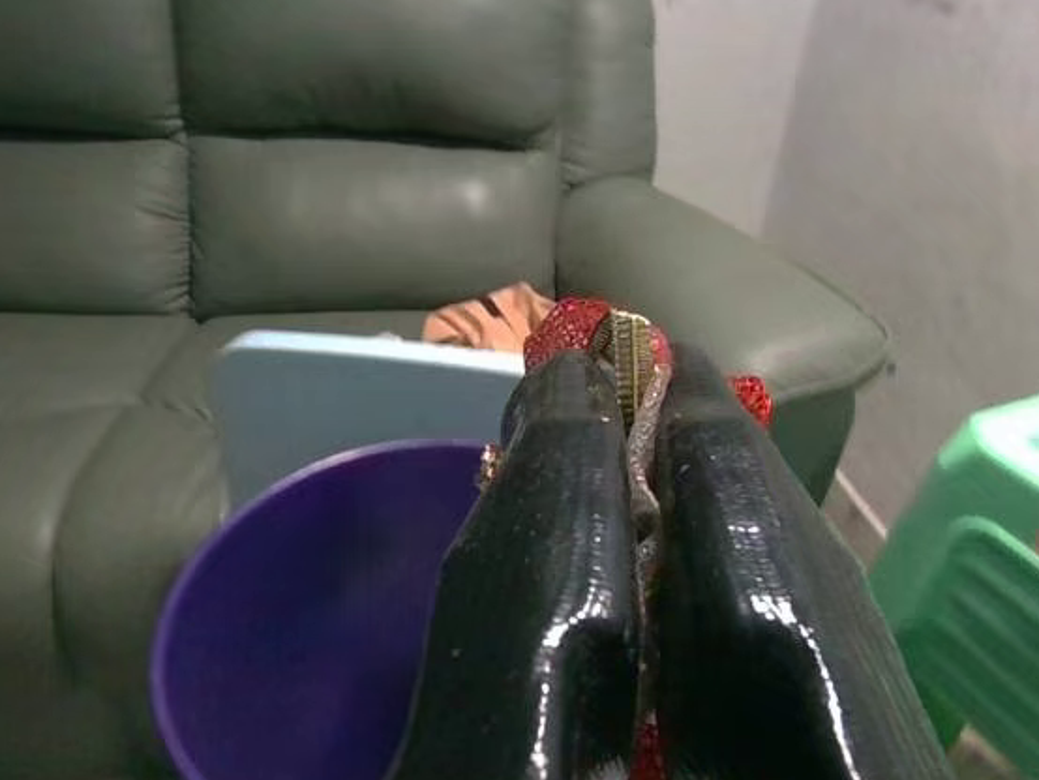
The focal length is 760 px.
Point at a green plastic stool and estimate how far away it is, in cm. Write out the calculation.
Position in the image: (1015, 574)
Endpoints: (1012, 404), (1012, 762)
Apparent span = 762 − 404 = 358 px
Actual span ≈ 28.4 cm
Distance from the camera = focal length × actual span ÷ apparent span = 760 × 28.4 ÷ 358 = 60.3 cm
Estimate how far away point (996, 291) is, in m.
0.996
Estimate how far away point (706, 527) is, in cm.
6.1
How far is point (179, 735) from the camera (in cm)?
34.8
